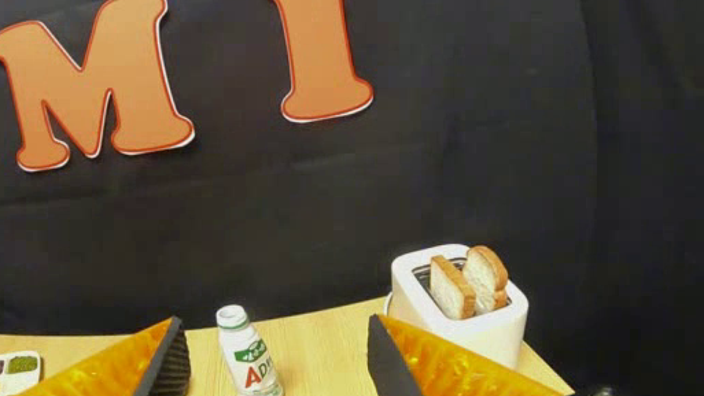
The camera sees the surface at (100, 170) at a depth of 70 centimetres.
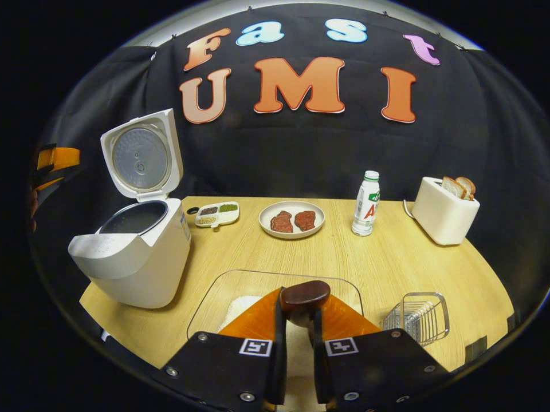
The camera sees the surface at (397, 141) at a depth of 59 centimetres.
